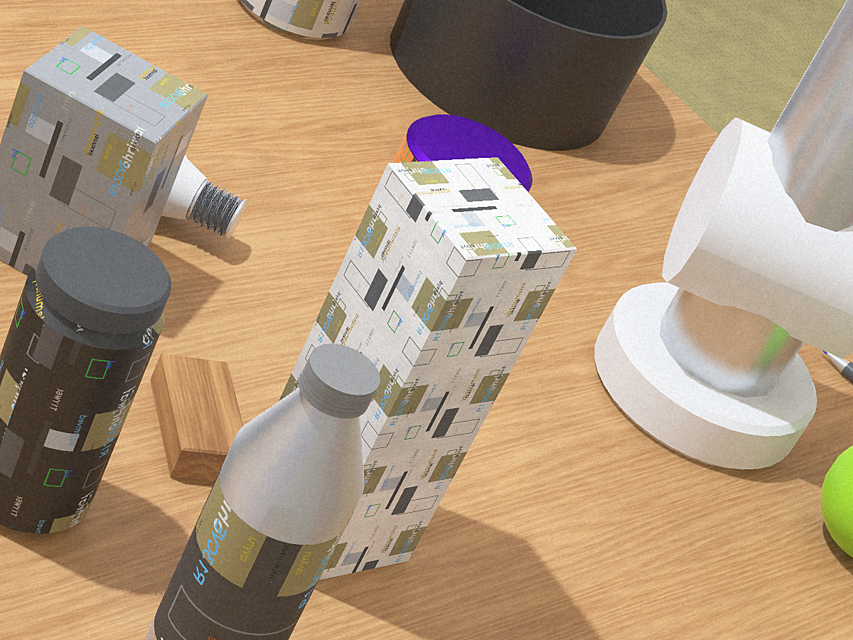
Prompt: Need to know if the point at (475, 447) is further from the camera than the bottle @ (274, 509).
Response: yes

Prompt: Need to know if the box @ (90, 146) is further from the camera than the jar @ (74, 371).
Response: yes

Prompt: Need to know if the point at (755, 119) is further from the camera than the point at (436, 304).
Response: yes

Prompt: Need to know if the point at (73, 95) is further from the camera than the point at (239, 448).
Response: yes

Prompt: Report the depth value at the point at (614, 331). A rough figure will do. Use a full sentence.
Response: The point at (614, 331) appears at a camera distance of 47 inches.

